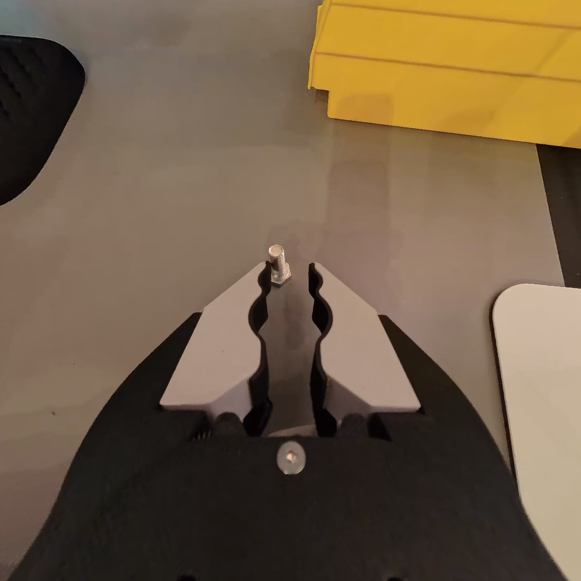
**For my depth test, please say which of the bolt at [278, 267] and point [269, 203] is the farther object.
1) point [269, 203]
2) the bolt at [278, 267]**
1

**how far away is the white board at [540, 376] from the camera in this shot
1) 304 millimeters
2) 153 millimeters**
2

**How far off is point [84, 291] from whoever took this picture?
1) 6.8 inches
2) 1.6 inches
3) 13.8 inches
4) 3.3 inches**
1

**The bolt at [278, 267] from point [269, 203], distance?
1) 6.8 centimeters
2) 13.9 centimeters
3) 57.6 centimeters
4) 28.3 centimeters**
1

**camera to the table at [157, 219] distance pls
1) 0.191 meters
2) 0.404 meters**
1

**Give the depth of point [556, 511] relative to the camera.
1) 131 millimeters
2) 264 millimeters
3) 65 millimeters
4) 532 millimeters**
1

